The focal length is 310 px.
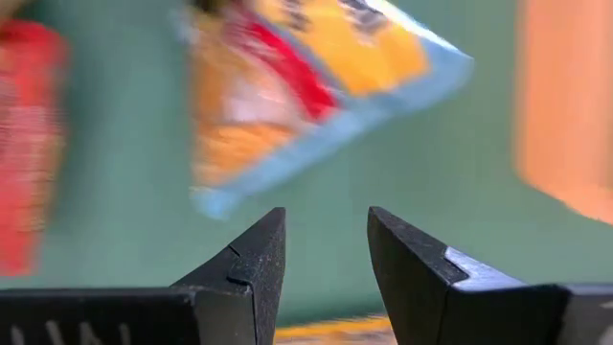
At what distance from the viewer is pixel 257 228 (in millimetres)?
86

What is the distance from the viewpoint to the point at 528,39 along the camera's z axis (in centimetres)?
17.2

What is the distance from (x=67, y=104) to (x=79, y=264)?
0.368ft

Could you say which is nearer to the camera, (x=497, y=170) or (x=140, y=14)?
(x=497, y=170)

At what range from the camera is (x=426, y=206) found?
181mm

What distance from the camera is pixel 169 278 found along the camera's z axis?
0.677ft

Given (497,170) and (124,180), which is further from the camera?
(124,180)

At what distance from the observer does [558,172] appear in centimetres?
16.9

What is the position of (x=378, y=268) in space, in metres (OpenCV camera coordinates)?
(0.023, 0.029, 0.095)

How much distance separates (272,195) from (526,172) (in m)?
0.15

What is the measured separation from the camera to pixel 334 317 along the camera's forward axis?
0.622 feet

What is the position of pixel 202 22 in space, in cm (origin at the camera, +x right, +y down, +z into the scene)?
(-5.7, -8.3, 17.2)

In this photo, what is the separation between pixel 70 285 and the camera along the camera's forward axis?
8.57 inches

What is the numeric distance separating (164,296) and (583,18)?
0.23 meters

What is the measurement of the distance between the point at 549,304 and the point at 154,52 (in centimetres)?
23.2

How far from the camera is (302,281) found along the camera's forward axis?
0.19 metres

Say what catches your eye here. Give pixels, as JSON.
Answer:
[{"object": "packet", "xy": [306, 86]}]

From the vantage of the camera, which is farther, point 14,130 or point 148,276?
point 148,276
